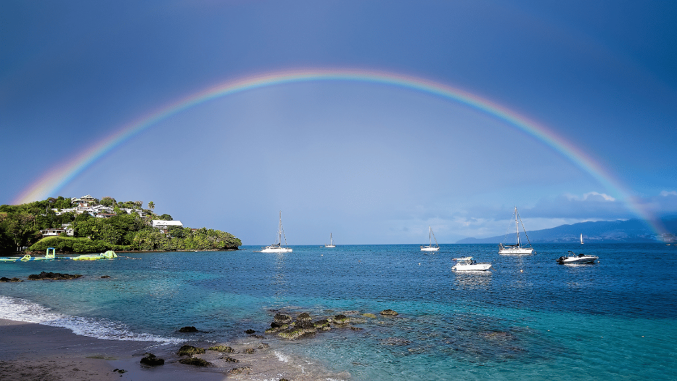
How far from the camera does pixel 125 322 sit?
27.2 metres

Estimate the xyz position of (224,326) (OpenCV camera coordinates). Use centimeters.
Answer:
(-850, 1012, 2602)

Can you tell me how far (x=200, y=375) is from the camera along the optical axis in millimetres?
15539

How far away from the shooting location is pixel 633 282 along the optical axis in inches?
2056

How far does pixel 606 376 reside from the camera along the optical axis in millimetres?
16484

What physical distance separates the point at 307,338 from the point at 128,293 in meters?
31.2

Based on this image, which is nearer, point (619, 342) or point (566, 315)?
point (619, 342)

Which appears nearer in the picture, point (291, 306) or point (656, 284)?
point (291, 306)

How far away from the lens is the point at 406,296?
41156mm

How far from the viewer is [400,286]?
5159 centimetres

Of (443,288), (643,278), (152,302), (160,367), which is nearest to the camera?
(160,367)

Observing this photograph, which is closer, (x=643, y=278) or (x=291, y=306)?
(x=291, y=306)

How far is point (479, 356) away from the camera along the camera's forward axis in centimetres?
1900

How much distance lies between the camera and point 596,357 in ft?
62.4

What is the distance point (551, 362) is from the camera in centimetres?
1823

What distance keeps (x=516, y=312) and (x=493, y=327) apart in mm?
7250

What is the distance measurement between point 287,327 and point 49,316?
20.4 meters

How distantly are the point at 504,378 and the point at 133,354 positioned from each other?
61.5ft

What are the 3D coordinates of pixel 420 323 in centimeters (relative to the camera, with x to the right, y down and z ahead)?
(633, 1025, 2686)

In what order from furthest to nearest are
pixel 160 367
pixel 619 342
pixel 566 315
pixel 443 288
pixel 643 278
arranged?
pixel 643 278
pixel 443 288
pixel 566 315
pixel 619 342
pixel 160 367

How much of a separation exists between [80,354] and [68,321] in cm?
1146

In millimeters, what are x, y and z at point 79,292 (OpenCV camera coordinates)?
(-31642, 12487, 42688)

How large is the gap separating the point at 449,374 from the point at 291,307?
1994 centimetres
